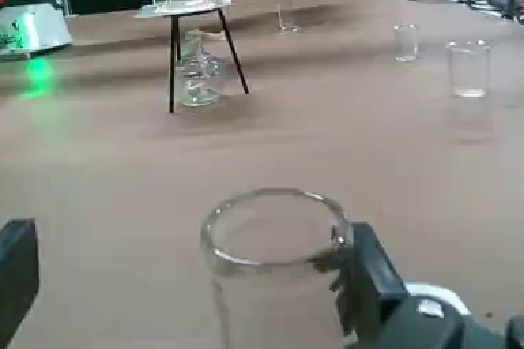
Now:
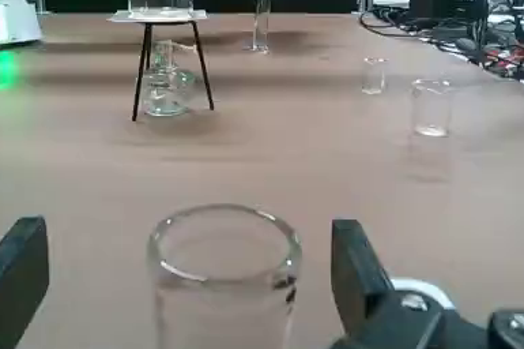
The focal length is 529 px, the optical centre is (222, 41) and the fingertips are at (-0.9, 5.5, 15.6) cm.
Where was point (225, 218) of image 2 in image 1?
[274, 203]
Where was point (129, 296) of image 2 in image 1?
[182, 285]
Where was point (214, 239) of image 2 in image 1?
[264, 224]
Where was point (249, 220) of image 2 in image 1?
[298, 202]
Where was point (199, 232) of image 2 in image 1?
[250, 218]
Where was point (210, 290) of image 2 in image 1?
[264, 274]
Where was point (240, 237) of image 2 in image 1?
[289, 220]
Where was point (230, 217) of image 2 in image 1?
[279, 201]
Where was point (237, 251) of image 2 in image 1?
[288, 234]
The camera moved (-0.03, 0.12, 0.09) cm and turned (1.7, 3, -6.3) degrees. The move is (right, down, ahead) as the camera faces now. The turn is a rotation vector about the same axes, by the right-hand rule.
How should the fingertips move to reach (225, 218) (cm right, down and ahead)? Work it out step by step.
Same point in image 1: (274, 203)
Lens distortion: small
Corrected for the turn = (274, 203) rotated by (-1.7, -3, 6.3) degrees = (228, 223)
Disparity in y = 223 - 218 = 5 px, too small to triangulate
Depth by eye ≈ 14.5 cm
Right of the camera = (x - centre x) × depth / focal length = (225 - 222) × 14.5 / 529 = 0.1 cm
Down from the camera = (y - centre y) × depth / focal length = (218 - 41) × 14.5 / 529 = 4.9 cm
From the fingertips = (right, down, depth) - fingertips = (0.1, 4.9, 14.5) - (-0.9, 5.5, 15.6) = (1.0, -0.6, -1.1) cm
Is that point where the fingertips would close? yes
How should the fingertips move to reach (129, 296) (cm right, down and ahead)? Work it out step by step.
Same point in image 1: (182, 285)
Lens distortion: small
Corrected for the turn = (182, 285) rotated by (-1.7, -3, 6.3) degrees = (125, 298)
Disparity in x = 125 - 129 = -4 px, too small to triangulate
Depth by eye ≈ 32.6 cm
Right of the camera = (x - centre x) × depth / focal length = (129 - 222) × 32.6 / 529 = -5.7 cm
Down from the camera = (y - centre y) × depth / focal length = (296 - 41) × 32.6 / 529 = 15.7 cm
From the fingertips = (right, down, depth) - fingertips = (-5.7, 15.7, 32.6) - (-0.9, 5.5, 15.6) = (-4.8, 10.2, 17.0) cm
Is that point where the fingertips would close? no
